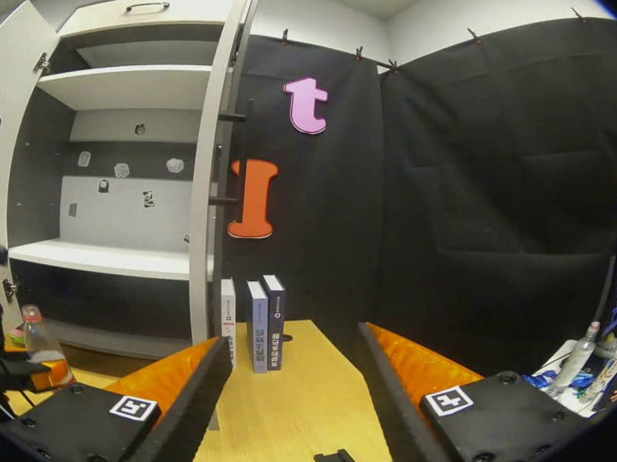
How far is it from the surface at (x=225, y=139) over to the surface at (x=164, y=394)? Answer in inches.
About 17.0 inches.

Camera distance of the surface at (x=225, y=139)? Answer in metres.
Maybe 0.420 metres.

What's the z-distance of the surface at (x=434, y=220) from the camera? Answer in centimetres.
Depth: 92.0 centimetres.

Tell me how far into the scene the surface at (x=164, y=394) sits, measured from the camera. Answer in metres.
I'd estimate 0.076 metres.

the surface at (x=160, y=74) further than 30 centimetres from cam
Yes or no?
yes

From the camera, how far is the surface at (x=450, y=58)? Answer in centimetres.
Roughly 75.7 centimetres from the viewpoint.

